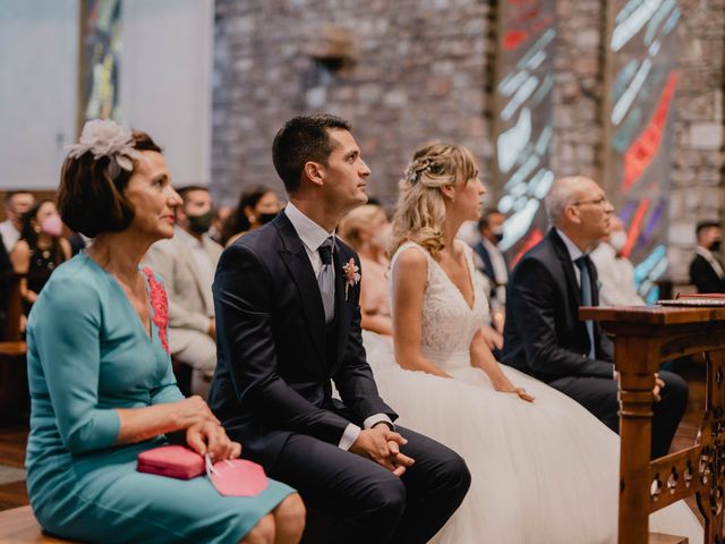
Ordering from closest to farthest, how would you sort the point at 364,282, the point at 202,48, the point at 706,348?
the point at 706,348
the point at 364,282
the point at 202,48

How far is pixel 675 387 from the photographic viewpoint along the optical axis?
426cm

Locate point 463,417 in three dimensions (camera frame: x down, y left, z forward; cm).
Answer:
(49, -34, 347)

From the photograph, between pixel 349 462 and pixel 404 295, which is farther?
pixel 404 295

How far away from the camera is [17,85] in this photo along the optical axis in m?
13.8

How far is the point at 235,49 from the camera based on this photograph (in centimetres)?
1255

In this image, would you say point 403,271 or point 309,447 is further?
point 403,271

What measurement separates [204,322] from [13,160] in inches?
357

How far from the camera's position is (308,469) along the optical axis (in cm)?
270

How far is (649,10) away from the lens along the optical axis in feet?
33.9

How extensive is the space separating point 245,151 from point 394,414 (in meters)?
9.73

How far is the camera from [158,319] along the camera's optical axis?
8.24ft

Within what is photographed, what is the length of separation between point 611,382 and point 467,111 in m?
7.05

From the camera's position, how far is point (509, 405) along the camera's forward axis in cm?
356

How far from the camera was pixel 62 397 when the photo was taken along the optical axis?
7.21 ft

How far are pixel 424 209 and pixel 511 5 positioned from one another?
24.9 ft

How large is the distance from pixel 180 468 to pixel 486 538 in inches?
54.2

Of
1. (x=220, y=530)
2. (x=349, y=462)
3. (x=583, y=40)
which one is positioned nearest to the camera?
(x=220, y=530)

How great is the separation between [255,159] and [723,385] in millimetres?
9456

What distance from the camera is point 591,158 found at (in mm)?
10453

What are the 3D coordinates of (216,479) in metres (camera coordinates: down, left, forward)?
(0.45, 0.32, 2.25)

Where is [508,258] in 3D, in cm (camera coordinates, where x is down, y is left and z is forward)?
(-14, -153, 1095)

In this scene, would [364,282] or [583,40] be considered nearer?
[364,282]
